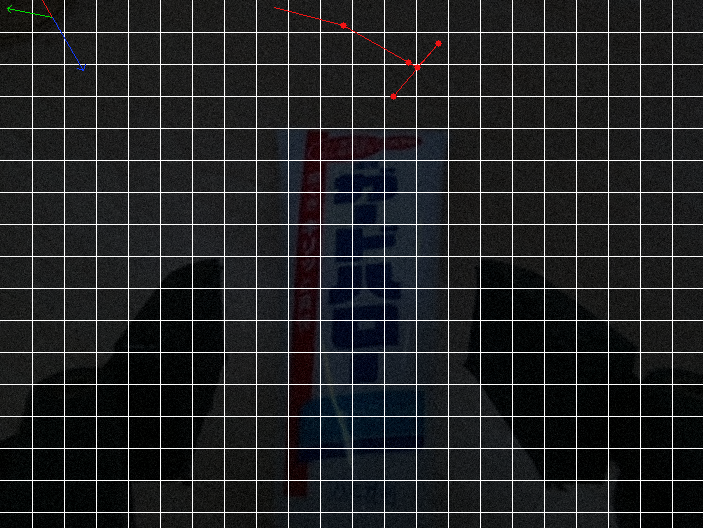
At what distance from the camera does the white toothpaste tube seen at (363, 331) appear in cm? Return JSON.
{"answer_cm": 12.6}
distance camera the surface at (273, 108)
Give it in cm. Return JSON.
{"answer_cm": 18.5}
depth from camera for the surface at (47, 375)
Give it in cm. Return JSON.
{"answer_cm": 14.6}
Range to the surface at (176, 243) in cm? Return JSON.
{"answer_cm": 16.4}
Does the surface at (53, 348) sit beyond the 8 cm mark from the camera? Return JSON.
{"answer": true}
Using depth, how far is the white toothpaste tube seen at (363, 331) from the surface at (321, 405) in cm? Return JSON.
{"answer_cm": 2.2}
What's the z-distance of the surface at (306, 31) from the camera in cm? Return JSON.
{"answer_cm": 19.9}
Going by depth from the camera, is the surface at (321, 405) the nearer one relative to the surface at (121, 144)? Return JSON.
{"answer": true}
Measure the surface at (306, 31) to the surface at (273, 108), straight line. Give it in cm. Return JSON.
{"answer_cm": 4.1}
